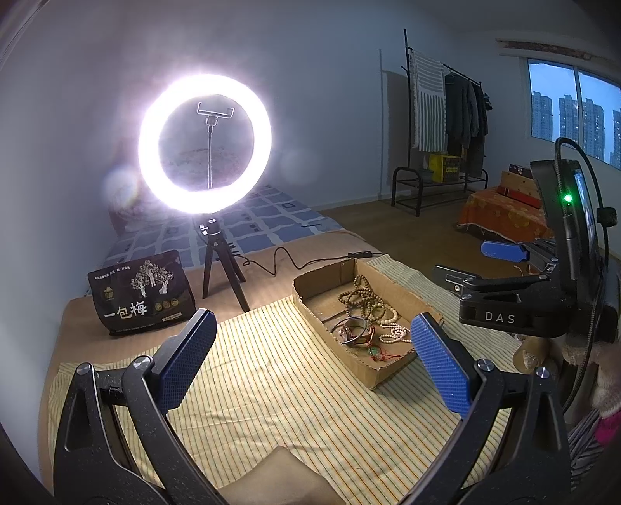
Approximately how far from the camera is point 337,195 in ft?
6.908

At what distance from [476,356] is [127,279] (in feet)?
2.300

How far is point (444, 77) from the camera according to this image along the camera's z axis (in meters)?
1.625

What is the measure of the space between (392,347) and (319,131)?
70.80 inches

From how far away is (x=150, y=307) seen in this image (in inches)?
16.08

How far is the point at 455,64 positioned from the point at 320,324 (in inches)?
126.98

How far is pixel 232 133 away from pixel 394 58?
235.8cm

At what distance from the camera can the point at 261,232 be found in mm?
903

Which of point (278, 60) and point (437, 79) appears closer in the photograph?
point (278, 60)

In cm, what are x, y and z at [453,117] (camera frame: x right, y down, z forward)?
(135.7, -123.2, 175.5)

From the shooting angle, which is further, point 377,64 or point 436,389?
point 377,64

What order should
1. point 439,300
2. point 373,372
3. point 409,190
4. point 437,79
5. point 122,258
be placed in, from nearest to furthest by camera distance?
1. point 373,372
2. point 439,300
3. point 122,258
4. point 437,79
5. point 409,190

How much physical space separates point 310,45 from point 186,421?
2.229 m

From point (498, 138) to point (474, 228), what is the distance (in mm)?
1707

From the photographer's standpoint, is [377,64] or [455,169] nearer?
[377,64]

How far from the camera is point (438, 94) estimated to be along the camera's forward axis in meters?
1.655

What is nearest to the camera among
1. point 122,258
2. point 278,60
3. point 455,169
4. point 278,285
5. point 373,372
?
point 373,372

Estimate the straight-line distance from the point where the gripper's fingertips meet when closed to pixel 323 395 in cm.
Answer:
25.9

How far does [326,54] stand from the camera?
1515mm

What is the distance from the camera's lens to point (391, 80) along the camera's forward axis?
72.33 inches

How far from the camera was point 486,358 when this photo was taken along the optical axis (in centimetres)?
31.6

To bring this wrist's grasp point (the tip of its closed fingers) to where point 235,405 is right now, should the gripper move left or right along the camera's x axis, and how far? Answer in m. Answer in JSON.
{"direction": "left", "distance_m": 0.114}

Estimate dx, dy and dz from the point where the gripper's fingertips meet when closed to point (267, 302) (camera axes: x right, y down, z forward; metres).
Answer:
(-0.097, 0.090, 0.390)

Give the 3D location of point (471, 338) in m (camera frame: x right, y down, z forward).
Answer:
(0.315, 0.183, 0.367)

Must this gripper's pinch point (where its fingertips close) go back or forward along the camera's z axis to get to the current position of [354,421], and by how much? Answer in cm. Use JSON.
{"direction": "forward", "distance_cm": 13.3}

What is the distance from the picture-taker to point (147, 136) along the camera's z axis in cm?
29.4

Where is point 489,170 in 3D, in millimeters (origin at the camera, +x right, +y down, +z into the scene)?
(2254, -955, 2301)
